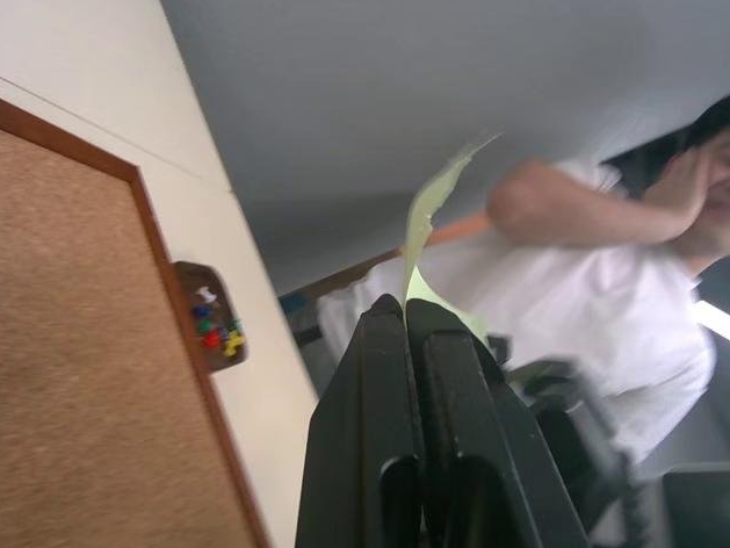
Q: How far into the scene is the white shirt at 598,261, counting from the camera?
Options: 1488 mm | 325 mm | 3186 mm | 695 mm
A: 695 mm
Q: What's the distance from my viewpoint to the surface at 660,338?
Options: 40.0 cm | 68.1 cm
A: 68.1 cm
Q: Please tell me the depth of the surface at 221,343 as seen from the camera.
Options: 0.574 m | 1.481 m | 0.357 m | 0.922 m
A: 0.357 m
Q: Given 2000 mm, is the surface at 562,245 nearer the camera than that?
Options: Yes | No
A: Yes
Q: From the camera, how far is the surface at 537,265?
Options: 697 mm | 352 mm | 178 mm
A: 697 mm
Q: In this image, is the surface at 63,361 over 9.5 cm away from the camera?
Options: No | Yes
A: Yes
